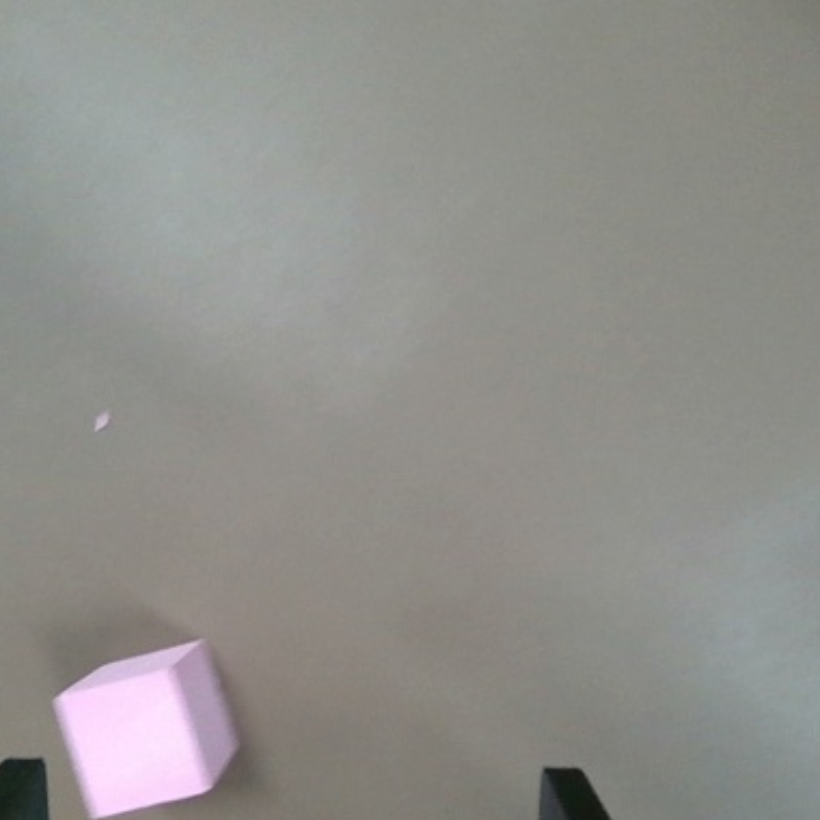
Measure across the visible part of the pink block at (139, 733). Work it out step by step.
True size ~ 8.2 cm
Edges: (71, 755), (226, 706)
Size in the image = sqrt((226 - 71)**2 + (755 - 706)**2) = 163 px
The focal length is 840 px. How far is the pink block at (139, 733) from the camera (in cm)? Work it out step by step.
Distance from the camera = focal length * true size / size in the image = 840 * 8.2 / 163 = 42.3 cm
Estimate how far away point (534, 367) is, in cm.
42.3
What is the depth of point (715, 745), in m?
0.428
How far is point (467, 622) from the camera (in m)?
0.436
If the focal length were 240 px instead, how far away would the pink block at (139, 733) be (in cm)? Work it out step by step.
Distance from the camera = focal length * true size / size in the image = 240 * 8.2 / 163 = 12.1 cm
